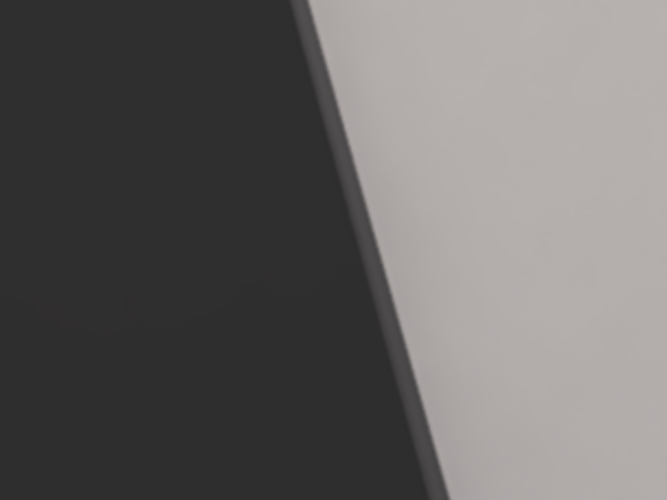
What's the z-distance of the point at <580, 448> from the camera (centimeters)? A rough figure will do. Just the number. 27
How much distance lies between the point at <14, 466> and the point at <450, 470>, point to point (centimeters)? A rough figure will do. Just the number. 4
Estimate the real-world distance between the point at <560, 101> and the point at <459, 123>. [centimeters] A rough figure will do. Just the number. 1
What's the depth to the point at <139, 437> (centimeters)? A rough figure will do. Just the number. 26
Depth reading at the point at <582, 58> (centimeters)? A rough figure will do. Just the number. 29
At what distance from the camera does the point at <560, 101> appear (centimeters)? A rough figure will do. Just the number. 29
What depth does the camera see the point at <459, 123> at (centimeters)? A rough figure will do. Just the number. 29
Say whether the point at <14, 466> is located less than 64 centimetres from the camera that shot this. yes
